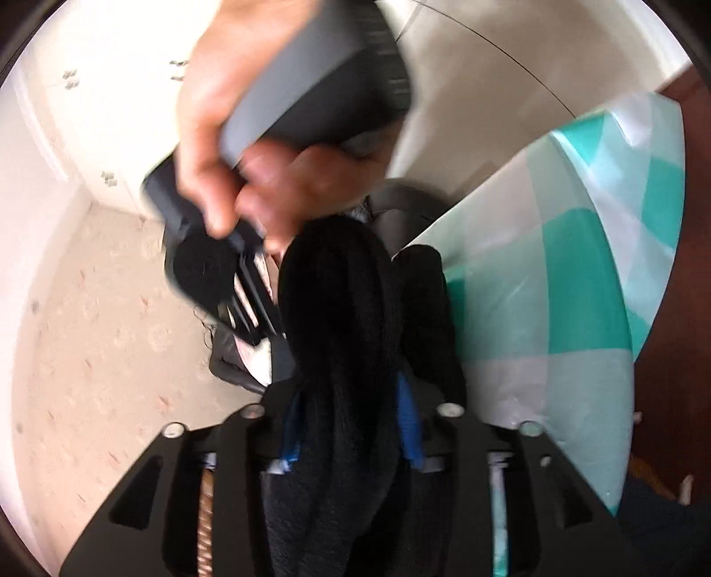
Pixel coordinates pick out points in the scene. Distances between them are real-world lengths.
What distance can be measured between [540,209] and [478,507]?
0.383ft

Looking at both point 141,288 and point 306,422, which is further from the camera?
point 141,288

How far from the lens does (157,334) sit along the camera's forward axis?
4.324 ft

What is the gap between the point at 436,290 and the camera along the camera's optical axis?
5.26 inches

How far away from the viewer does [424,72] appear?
52.8 centimetres

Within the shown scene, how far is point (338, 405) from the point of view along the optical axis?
0.301ft

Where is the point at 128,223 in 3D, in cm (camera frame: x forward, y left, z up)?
(140.1, 161.0, 48.5)

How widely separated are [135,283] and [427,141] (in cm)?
179.0

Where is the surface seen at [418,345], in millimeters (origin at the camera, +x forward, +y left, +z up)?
(123, -29, -25)

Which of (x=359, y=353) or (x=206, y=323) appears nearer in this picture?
(x=359, y=353)

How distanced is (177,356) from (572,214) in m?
1.725

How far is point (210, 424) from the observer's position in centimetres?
127.0

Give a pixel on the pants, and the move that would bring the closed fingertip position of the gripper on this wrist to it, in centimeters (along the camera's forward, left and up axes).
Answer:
(338, 302), offset (-2.9, 0.6, 3.1)

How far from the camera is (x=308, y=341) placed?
10.0 cm

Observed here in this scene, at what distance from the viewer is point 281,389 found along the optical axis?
9.2 cm

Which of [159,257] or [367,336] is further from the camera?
[159,257]

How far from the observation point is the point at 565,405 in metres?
0.067

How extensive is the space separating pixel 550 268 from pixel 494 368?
0.160 ft
